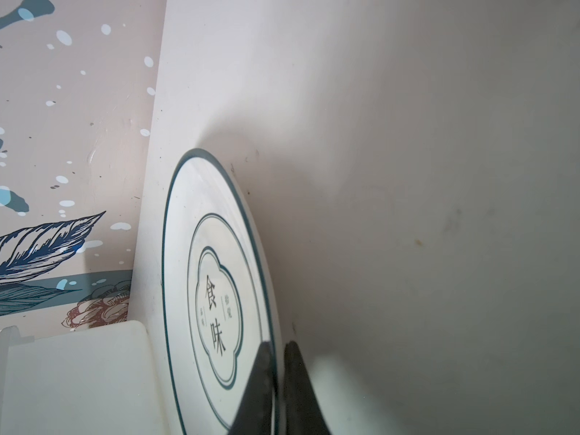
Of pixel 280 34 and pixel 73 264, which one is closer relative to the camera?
pixel 280 34

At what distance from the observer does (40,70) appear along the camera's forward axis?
218mm

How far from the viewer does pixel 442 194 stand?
2.53 inches

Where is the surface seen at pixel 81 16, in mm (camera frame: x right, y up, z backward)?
(-187, 169, -207)

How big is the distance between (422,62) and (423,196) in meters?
0.033

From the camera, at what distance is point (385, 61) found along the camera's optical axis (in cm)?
7.3

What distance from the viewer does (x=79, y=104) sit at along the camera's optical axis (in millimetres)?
251

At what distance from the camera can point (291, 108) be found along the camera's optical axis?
103mm

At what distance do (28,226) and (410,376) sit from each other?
1.502ft

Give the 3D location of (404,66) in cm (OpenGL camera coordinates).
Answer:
(3.2, 3.9, -6.9)

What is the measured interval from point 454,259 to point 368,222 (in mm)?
25

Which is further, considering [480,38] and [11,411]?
[11,411]

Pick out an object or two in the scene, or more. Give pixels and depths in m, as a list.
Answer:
- thin-ringed white plate (219, 301): 0.159 m

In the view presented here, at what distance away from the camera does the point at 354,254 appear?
8.5cm

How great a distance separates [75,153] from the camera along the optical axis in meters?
0.281

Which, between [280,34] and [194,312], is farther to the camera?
[194,312]

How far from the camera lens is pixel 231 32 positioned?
135mm

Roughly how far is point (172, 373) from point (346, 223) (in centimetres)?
24.1
